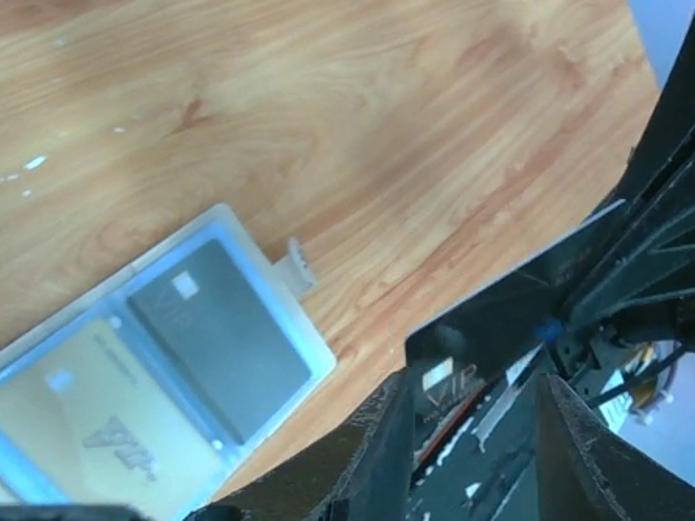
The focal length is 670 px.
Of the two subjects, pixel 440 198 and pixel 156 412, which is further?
pixel 440 198

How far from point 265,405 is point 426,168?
0.19m

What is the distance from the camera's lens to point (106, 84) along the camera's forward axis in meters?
0.33

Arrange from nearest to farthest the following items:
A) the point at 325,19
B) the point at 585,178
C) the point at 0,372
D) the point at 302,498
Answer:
the point at 302,498
the point at 0,372
the point at 325,19
the point at 585,178

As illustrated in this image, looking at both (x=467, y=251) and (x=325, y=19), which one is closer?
(x=325, y=19)

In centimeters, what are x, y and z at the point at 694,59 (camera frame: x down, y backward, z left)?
(-6.5, -20.2, -11.0)

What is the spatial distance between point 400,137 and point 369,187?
46 mm

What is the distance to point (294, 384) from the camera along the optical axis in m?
0.35

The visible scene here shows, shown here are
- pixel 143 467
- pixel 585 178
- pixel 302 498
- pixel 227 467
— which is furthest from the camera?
pixel 585 178

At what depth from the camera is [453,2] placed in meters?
0.49

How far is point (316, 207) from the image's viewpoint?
38.5 cm

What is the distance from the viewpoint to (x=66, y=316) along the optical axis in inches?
11.78

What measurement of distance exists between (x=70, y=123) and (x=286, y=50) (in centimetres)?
12.6

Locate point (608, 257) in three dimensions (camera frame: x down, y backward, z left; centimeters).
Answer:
(-0.1, -20.6, -8.4)

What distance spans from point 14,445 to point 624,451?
249mm

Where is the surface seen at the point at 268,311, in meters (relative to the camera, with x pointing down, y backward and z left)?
(0.026, -0.349, 0.038)

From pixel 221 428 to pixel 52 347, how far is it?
0.08 metres

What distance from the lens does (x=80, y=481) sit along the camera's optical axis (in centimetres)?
28.4

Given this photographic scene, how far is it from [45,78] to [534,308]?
0.23m

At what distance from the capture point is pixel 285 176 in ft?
1.24

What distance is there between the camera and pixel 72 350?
0.29m

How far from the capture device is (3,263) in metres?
0.29

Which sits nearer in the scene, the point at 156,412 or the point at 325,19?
the point at 156,412
